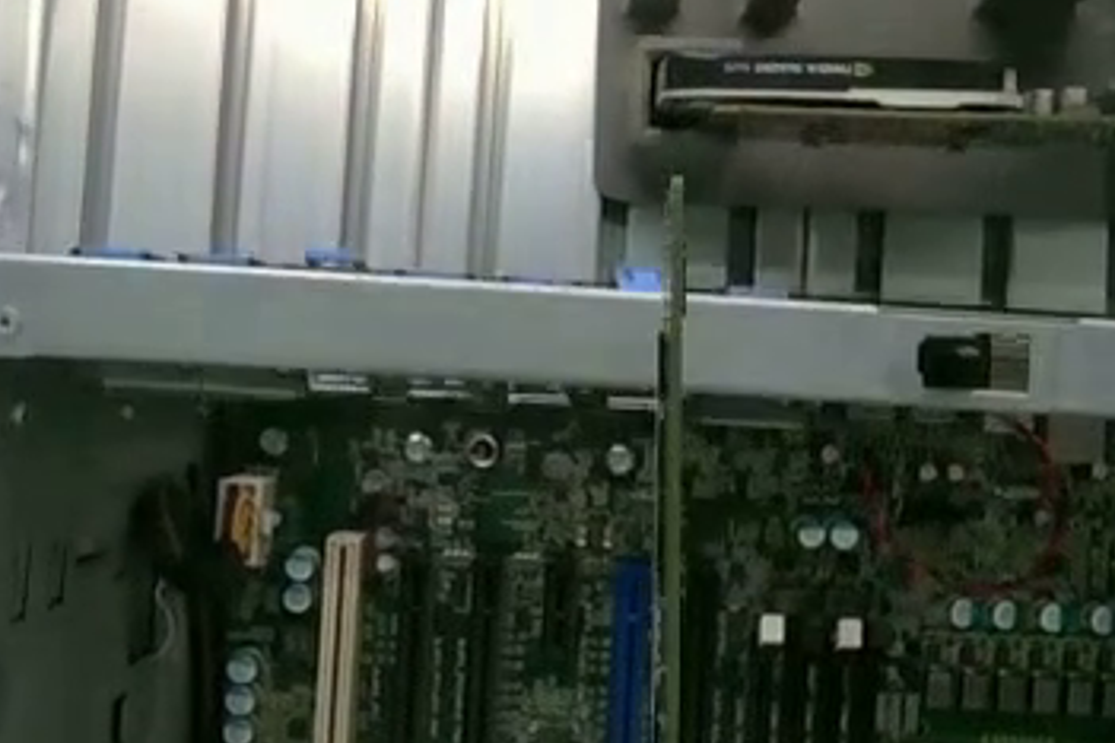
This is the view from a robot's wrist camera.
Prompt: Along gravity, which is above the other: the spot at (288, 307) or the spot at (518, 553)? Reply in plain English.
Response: The one that's higher is the spot at (288, 307).

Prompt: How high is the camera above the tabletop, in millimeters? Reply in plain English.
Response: The lens's height over the tabletop is 383mm.

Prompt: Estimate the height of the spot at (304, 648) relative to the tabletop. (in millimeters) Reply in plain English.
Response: Measured up from the tabletop, the spot at (304, 648) is at 18mm.

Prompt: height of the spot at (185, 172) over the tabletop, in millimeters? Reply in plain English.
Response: Relative to the tabletop, the height of the spot at (185, 172) is 0mm.

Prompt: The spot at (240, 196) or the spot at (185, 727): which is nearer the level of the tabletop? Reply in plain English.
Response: Of the spot at (240, 196) and the spot at (185, 727), the spot at (240, 196) is lower.

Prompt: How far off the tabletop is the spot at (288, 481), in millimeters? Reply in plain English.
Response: Relative to the tabletop, the height of the spot at (288, 481) is 16mm.

